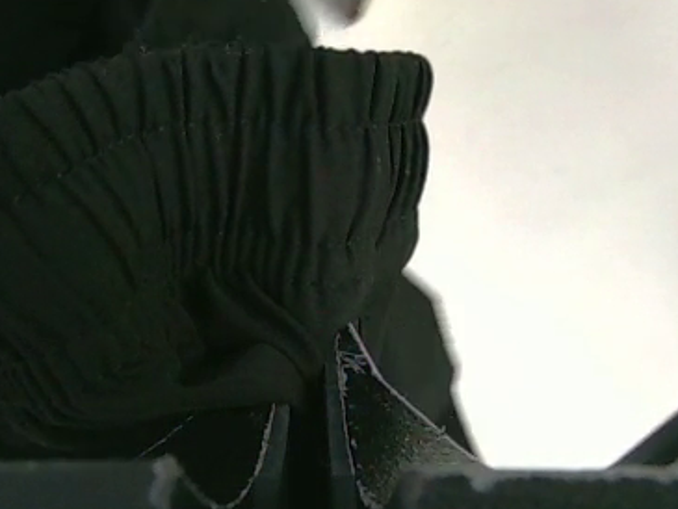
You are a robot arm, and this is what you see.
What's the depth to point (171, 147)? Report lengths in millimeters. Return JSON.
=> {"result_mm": 119}
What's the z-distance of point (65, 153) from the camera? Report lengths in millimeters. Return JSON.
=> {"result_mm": 113}
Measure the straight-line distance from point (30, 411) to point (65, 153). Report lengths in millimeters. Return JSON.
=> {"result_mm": 45}
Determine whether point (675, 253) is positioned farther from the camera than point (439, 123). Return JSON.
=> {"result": true}
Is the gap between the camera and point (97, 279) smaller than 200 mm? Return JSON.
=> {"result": true}
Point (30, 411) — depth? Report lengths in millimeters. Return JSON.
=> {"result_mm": 123}
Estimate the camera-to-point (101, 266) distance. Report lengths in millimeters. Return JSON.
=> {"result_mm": 118}
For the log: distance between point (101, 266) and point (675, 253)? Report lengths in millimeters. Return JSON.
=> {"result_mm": 426}
